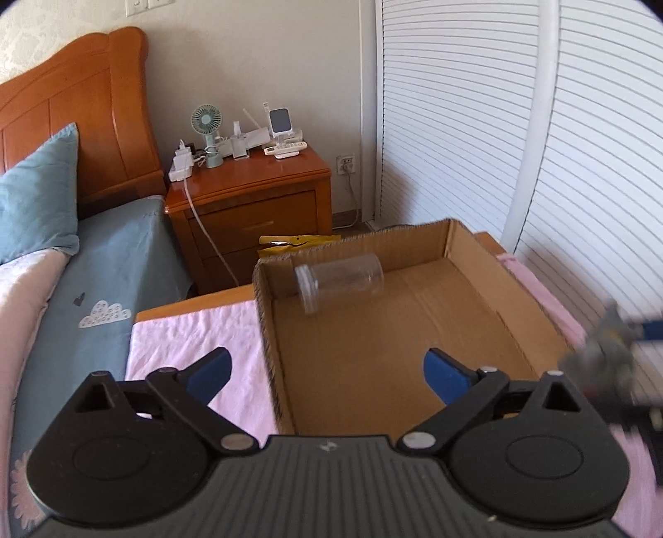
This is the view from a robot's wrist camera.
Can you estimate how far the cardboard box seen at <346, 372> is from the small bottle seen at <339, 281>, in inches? 3.8in
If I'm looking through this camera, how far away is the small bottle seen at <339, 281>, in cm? 32.7cm
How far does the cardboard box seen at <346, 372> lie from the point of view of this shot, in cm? 28.4cm
